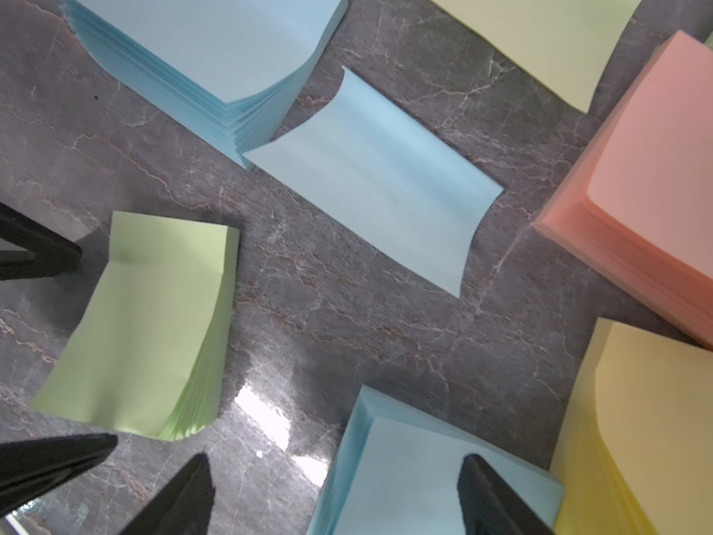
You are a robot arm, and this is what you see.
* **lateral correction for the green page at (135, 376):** left
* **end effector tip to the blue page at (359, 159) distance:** 10.8 centimetres
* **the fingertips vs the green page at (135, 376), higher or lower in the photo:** lower
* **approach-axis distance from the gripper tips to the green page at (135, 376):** 4.0 centimetres
